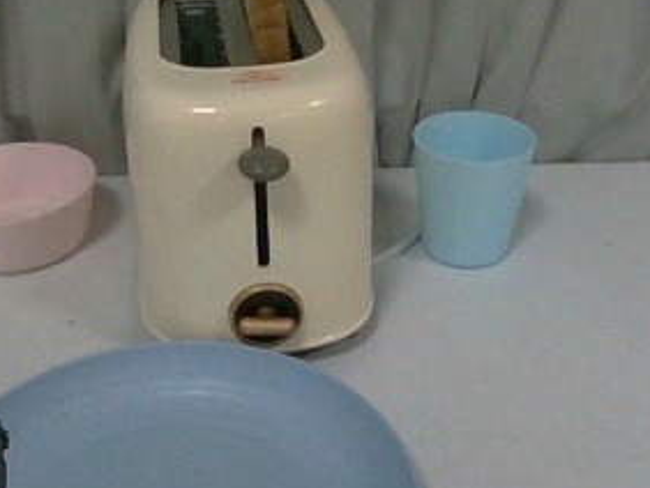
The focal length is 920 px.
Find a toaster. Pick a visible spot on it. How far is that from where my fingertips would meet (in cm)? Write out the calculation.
Where the fingertips would meet: pixel (340, 426), depth ~ 10.0 cm
Toaster: pixel (250, 153), depth ~ 43.0 cm
Ahead = object depth - fingertip depth = 43.0 - 10.0 = 33.0 cm
Right of the fingertips ~ -1.6 cm
Down from the fingertips ~ -5.4 cm
Straight-line distance = sqrt(ahead**2 + right**2 + down**2) = sqrt(33.0**2 + (-1.6)**2 + (-5.4)**2) = 33.5 cm
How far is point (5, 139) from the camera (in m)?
0.68
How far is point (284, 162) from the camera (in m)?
0.43
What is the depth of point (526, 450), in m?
0.46
